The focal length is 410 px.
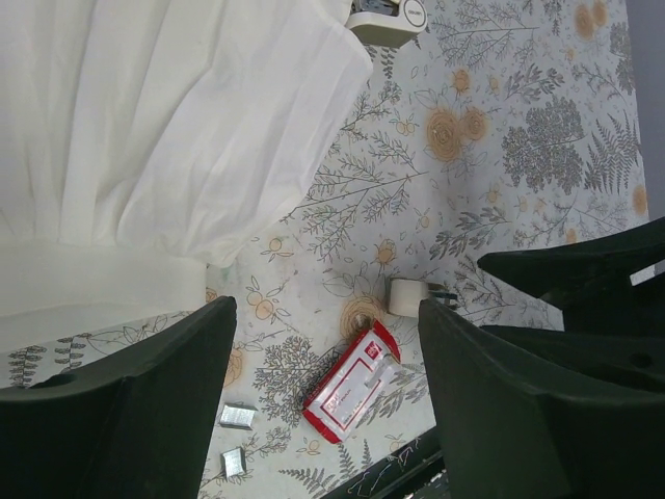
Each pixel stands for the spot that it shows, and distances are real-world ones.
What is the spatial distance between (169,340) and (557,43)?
19.69 inches

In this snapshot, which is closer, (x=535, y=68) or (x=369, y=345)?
(x=369, y=345)

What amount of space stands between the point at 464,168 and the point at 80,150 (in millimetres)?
289

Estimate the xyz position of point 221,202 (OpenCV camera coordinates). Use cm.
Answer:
(-5.7, -2.6, 20.2)

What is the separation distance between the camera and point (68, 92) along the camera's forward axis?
17.5cm

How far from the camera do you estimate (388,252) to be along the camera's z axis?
30.8cm

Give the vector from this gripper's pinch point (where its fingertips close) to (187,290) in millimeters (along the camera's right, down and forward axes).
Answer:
(-74, 0, 63)

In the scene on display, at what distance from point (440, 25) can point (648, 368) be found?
0.295 m

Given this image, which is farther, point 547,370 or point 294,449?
point 294,449

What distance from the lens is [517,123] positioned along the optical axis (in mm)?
393

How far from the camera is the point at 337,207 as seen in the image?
28.5 cm

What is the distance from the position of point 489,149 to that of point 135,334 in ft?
1.070

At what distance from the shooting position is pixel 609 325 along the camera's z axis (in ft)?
0.822

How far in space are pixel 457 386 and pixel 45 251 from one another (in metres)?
0.174

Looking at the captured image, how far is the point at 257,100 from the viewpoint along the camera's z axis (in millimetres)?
222

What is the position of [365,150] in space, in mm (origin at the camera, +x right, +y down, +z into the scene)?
(22, -77, 297)

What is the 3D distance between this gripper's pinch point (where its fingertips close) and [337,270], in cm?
13.6

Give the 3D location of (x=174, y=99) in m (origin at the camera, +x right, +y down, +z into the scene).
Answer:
(-0.078, -0.076, 0.195)

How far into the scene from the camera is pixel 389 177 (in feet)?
1.014

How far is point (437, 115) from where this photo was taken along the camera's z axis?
337 mm

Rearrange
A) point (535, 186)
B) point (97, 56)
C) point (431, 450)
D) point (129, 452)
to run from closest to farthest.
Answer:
point (129, 452), point (97, 56), point (431, 450), point (535, 186)

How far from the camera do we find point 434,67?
1.098 ft

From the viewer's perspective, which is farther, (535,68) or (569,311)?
(535,68)

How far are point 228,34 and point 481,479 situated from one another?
21.8 centimetres

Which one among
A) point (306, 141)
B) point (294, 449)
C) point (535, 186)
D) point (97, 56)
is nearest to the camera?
point (97, 56)

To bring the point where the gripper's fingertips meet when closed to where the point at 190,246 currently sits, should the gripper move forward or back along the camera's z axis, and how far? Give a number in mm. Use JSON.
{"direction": "forward", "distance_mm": 42}

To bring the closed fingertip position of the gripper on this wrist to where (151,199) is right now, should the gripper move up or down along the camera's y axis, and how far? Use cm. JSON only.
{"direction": "up", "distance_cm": 4.4}
